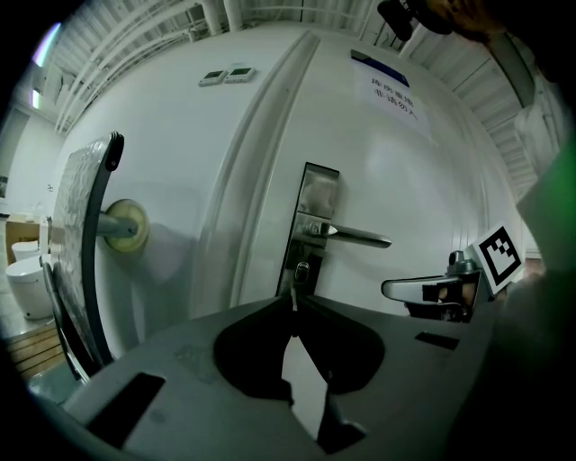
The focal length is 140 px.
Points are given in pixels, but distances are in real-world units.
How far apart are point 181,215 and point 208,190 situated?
8.5 centimetres

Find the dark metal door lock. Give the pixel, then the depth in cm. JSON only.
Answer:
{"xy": [301, 269], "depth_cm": 22.7}

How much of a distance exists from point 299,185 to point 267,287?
19.4 centimetres

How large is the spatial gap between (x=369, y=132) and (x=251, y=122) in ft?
0.900

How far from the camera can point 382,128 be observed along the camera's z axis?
25.9 cm

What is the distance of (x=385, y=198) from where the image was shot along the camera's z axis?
253 millimetres

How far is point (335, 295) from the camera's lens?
0.793 ft

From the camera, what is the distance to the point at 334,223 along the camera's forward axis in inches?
9.67

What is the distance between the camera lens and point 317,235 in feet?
0.749

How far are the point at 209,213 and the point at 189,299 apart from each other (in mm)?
195

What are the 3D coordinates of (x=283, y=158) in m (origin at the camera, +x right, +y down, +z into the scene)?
(-0.013, -0.137, 0.244)

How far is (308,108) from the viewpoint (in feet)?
0.827

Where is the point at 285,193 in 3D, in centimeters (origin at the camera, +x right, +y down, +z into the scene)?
(-0.8, -6.7, 24.0)

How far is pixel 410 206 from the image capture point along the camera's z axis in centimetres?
25.6

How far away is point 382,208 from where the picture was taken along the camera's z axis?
0.825 feet

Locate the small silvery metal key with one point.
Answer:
[293, 298]
